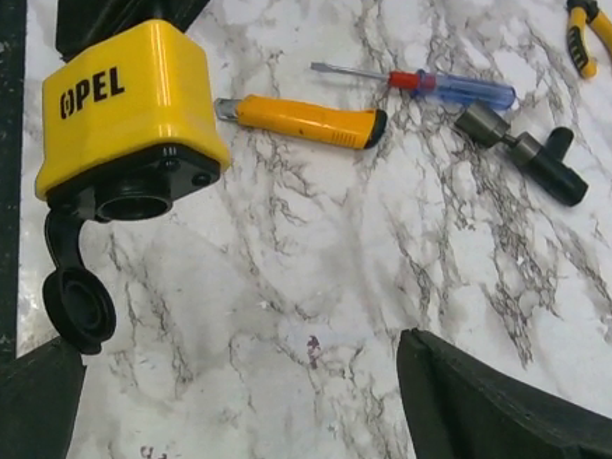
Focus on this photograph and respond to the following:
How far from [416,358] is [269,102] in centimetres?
36.1

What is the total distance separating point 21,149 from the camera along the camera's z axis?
41.8cm

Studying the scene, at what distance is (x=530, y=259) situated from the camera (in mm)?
478

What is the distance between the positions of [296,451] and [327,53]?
0.351 meters

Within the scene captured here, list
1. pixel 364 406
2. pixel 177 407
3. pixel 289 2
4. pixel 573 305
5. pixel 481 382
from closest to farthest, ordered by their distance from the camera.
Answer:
1. pixel 481 382
2. pixel 177 407
3. pixel 364 406
4. pixel 573 305
5. pixel 289 2

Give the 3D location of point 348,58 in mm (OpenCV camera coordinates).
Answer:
(38, -158, 526)

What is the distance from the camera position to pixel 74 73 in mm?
136

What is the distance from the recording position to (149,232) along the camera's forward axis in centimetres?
41.1

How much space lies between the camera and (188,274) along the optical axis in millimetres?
405

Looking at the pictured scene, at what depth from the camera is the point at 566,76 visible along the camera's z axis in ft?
1.900

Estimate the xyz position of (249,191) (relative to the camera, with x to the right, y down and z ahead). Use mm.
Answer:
(-46, -31, 445)

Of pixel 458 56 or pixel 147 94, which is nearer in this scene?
pixel 147 94

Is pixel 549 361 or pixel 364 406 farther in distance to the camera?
pixel 549 361

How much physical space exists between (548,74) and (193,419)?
1.554ft

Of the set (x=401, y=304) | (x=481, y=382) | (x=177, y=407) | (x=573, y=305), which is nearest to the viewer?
(x=481, y=382)

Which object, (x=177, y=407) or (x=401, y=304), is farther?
(x=401, y=304)

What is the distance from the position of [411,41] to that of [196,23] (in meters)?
0.205

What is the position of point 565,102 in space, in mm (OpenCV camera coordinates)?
(252, -122, 563)

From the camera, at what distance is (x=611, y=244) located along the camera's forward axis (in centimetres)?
50.4

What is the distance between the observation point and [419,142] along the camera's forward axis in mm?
503

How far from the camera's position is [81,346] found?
0.439ft

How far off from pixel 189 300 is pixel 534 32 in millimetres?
452

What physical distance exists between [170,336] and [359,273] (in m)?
0.154
